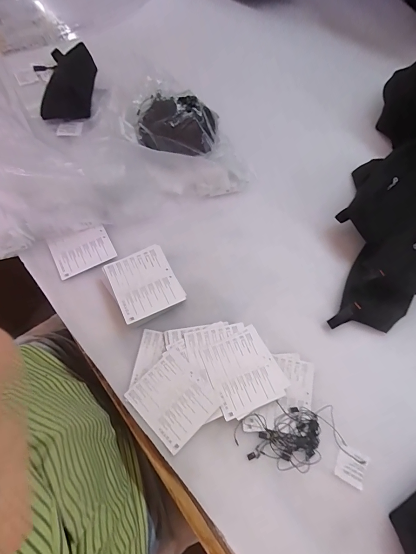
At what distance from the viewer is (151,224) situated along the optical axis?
51.6cm

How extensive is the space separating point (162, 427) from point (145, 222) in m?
0.31

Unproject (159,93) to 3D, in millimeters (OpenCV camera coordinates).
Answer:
(-90, -341, 569)

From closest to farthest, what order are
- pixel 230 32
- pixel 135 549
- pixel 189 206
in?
pixel 135 549, pixel 189 206, pixel 230 32

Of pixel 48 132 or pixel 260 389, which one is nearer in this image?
pixel 260 389

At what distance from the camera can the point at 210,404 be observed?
40.5cm

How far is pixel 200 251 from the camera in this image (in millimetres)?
531

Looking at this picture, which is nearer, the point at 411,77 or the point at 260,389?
the point at 260,389

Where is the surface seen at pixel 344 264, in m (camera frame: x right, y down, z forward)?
(0.240, -0.022, 0.540)

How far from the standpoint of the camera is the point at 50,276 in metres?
0.47

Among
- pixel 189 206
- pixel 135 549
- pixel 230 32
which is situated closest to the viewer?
pixel 135 549

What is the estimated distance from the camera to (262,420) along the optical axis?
0.40 meters

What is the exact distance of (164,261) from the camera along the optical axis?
468 mm

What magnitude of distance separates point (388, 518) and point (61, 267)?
0.56 m

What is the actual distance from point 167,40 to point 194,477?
0.96m

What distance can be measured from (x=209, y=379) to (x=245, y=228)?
26.3 cm

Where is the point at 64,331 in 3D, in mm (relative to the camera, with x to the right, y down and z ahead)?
(-243, 92, 519)

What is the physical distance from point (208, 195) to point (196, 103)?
0.15m

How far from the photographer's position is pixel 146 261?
18.42 inches

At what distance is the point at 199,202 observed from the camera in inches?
21.08

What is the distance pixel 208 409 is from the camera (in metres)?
0.40

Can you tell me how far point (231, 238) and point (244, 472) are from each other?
0.35 m

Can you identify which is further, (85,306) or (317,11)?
(317,11)
